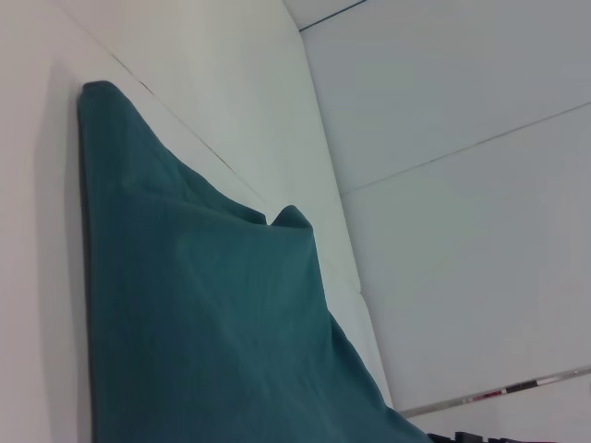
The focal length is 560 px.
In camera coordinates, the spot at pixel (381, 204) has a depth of 94.2 cm.
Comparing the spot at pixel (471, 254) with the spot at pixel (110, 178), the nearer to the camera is the spot at pixel (110, 178).
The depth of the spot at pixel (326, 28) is 110.1 cm.
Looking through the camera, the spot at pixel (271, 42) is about 85.4 cm away.
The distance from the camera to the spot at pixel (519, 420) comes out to 75.8 cm.
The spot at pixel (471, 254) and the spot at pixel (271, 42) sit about 43.9 cm from each other.
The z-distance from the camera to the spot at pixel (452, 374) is 80.9 cm.
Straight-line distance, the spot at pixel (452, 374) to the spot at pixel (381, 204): 29.2 cm.
